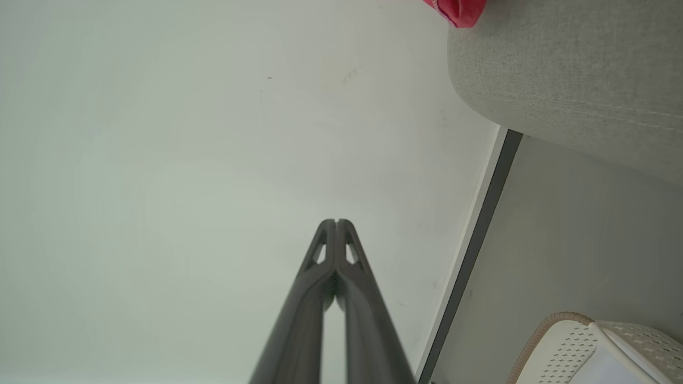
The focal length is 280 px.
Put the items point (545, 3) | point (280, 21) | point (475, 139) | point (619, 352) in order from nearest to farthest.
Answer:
point (545, 3)
point (619, 352)
point (280, 21)
point (475, 139)

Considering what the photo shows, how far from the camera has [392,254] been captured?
0.764 metres

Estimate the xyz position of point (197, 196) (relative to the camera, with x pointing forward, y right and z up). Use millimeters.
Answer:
(667, -355, -12)

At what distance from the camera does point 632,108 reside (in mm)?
151

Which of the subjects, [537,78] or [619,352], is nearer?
[537,78]

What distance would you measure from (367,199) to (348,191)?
0.056 meters

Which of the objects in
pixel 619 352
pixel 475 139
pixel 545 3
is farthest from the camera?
pixel 475 139

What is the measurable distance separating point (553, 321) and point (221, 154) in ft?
2.276

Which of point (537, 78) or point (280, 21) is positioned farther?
point (280, 21)

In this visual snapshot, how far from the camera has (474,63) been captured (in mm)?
298

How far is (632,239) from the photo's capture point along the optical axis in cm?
41.7

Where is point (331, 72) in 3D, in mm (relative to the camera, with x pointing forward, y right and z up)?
(589, -23, 249)

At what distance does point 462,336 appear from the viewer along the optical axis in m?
0.827

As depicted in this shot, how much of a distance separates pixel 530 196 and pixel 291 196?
572 mm

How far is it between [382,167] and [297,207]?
0.764ft

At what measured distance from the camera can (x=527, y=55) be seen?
0.719 feet

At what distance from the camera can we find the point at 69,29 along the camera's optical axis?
519mm

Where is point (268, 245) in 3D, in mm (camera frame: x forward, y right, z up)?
(728, -199, -145)

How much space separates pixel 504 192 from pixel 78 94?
1.019m

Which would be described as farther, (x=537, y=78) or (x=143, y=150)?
(x=143, y=150)

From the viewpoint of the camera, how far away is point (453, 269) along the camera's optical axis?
0.797 m

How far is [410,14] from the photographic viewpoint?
0.562 m

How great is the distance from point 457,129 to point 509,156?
0.525 ft
